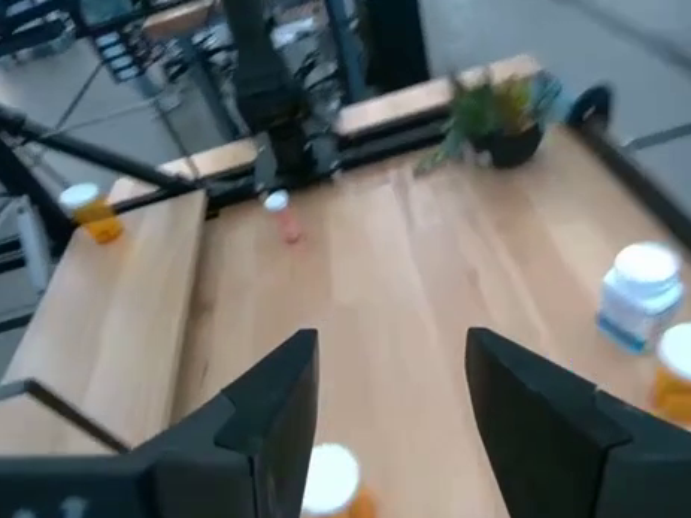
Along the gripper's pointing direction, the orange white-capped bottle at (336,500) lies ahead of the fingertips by 14 centimetres.
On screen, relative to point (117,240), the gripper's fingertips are lower.
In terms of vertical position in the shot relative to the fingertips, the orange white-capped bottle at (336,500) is further down.
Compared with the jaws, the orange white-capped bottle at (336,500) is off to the left.
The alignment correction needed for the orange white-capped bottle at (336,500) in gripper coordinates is 2 centimetres left and 19 centimetres down.
